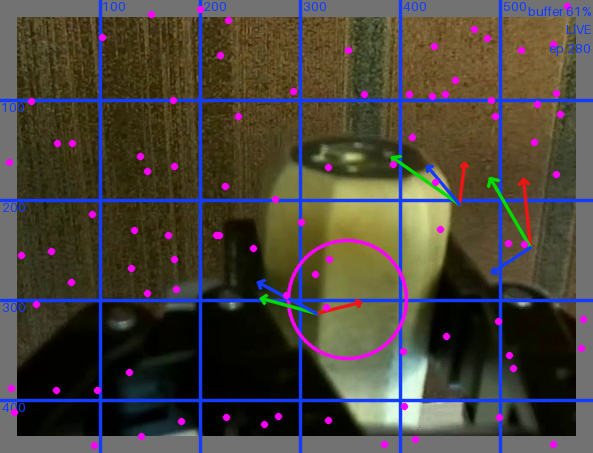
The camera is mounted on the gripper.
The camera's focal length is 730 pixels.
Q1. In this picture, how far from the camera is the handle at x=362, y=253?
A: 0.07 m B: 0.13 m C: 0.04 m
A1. B

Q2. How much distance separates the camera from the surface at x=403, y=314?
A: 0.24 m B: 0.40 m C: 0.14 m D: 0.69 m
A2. C

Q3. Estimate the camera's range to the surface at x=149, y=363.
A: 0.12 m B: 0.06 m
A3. A

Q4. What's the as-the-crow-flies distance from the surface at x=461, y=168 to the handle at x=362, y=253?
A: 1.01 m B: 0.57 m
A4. A

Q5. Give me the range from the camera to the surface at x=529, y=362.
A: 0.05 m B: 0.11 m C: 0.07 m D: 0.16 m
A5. B

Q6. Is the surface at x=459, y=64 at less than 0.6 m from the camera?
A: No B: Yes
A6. A

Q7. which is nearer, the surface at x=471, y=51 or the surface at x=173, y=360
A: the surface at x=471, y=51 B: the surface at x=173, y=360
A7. B

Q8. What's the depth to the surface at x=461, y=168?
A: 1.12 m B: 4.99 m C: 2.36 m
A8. A

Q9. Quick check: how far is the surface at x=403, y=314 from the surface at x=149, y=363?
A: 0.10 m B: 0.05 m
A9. B

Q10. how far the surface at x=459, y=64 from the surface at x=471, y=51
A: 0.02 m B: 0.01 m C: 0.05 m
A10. A

